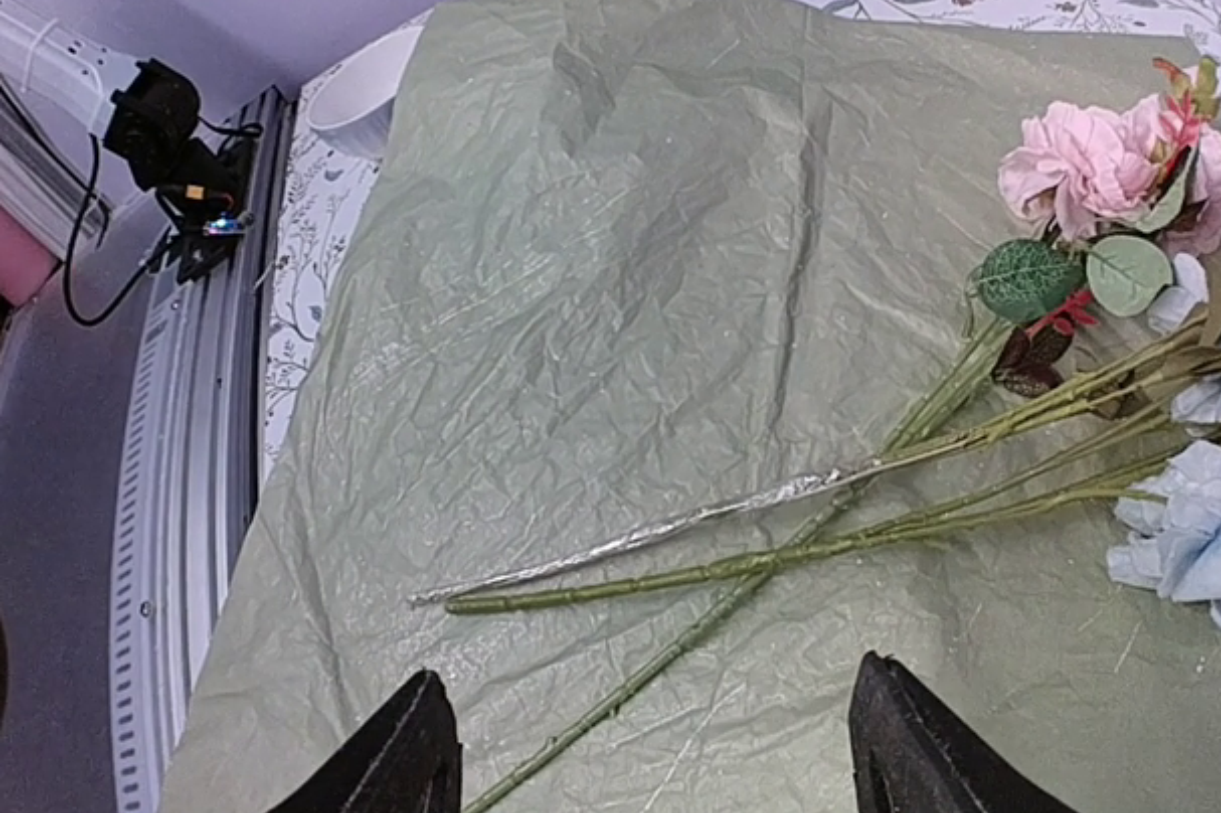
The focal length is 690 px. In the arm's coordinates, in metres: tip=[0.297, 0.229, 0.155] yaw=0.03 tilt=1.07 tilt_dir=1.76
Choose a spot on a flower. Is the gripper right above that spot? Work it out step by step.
Flower: at (1209, 546)
Where the gripper would land: (773, 733)
Offset right in the picture: about 0.153 m
Offset up in the picture: about 0.028 m
Picture right, in the arm's axes = (cos(yaw), sin(yaw)) = (cos(0.03), sin(0.03)) = (1.000, 0.030)
Picture up, in the arm's axes = (-sin(yaw), cos(yaw)) = (-0.030, 1.000)
Move = offset right * picture right + offset up * picture up = 0.153 * (1.000, 0.030) + 0.028 * (-0.030, 1.000) = (0.152, 0.033) m
Target = tip + move = (0.297, 0.229) + (0.152, 0.033) = (0.449, 0.262) m
Distance to move = sqrt(0.152^2 + 0.033^2) = 0.156 m
Lined up (within 0.02 m)? 0.156 >= 0.02, so no
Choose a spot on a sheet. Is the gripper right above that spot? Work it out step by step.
Sheet: at (680, 214)
Where the gripper would land: (773, 733)
Offset right in the picture: about -0.018 m
Offset up in the picture: about 0.231 m
Picture right, in the arm's axes = (cos(yaw), sin(yaw)) = (cos(0.03), sin(0.03)) = (1.000, 0.030)
Picture up, in the arm's axes = (-sin(yaw), cos(yaw)) = (-0.030, 1.000)
Move = offset right * picture right + offset up * picture up = -0.018 * (1.000, 0.030) + 0.231 * (-0.030, 1.000) = (-0.025, 0.230) m
Target = tip + move = (0.297, 0.229) + (-0.025, 0.230) = (0.272, 0.459) m
Distance to move = sqrt((-0.025)^2 + 0.230^2) = 0.231 m
Lined up (within 0.02 m)? 0.231 >= 0.02, so no
